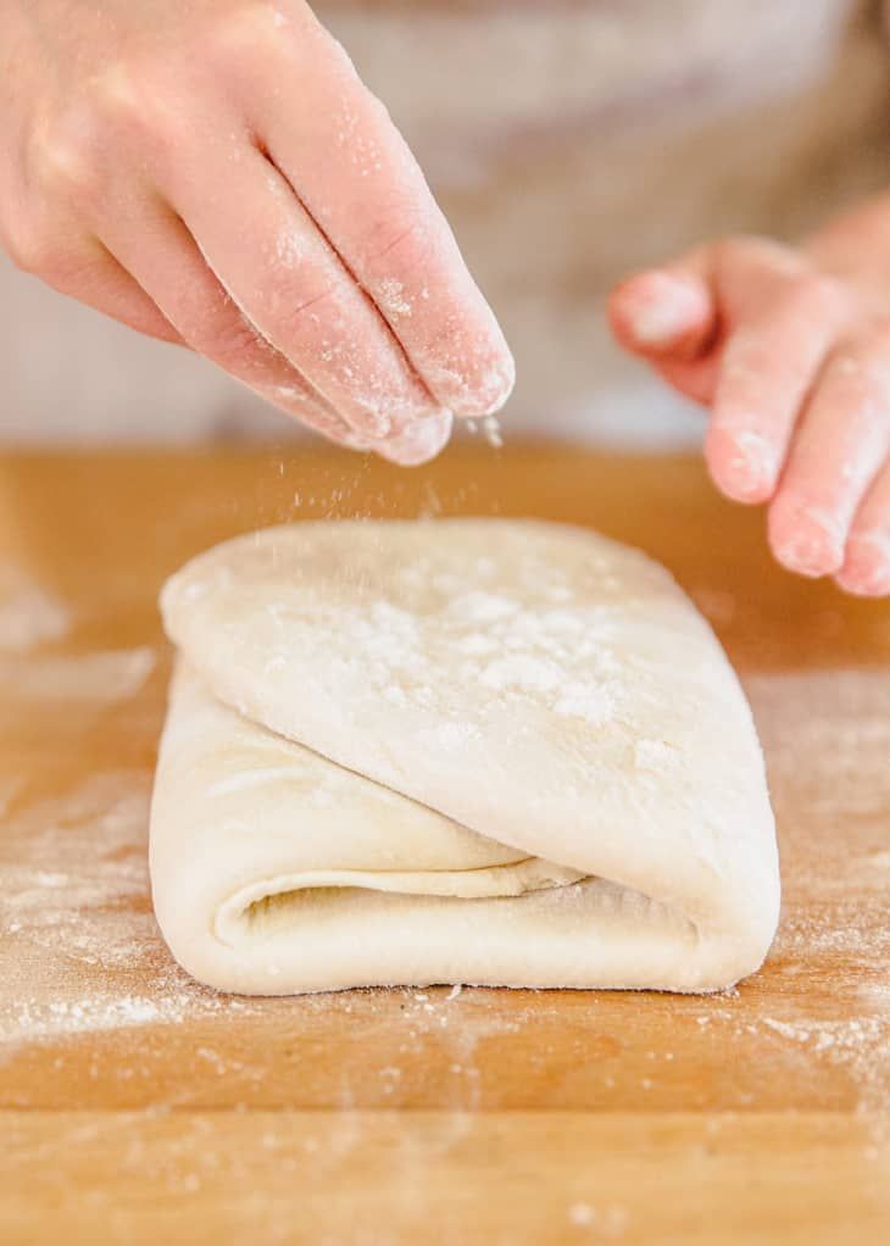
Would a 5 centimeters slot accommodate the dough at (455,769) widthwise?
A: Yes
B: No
B: No

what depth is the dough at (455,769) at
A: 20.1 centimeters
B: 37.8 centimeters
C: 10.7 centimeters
B: 37.8 centimeters

